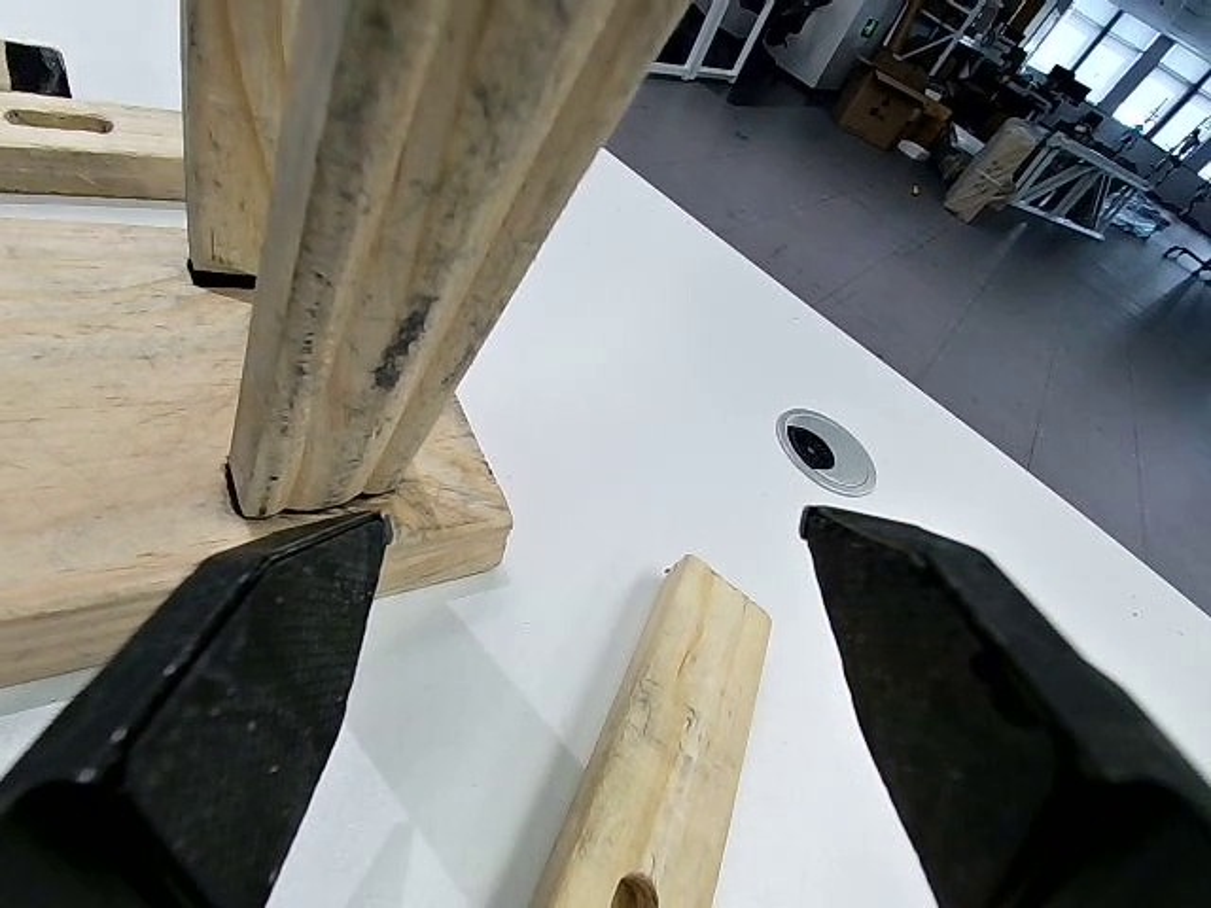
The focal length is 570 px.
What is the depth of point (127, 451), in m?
0.140
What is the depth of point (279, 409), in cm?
11.2
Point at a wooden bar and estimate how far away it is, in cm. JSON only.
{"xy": [640, 840], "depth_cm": 13.6}
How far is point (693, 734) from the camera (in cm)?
15.7
